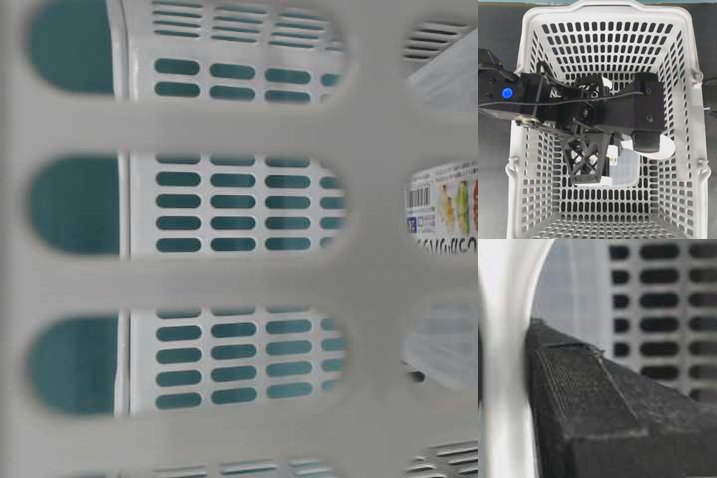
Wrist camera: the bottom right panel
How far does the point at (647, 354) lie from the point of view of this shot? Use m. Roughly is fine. About 0.46 m
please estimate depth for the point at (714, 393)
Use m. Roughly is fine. About 0.47 m
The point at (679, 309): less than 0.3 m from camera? No
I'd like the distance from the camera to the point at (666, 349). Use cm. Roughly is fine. About 46 cm
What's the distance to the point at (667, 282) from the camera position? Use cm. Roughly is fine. About 46 cm
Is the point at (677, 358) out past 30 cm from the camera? Yes
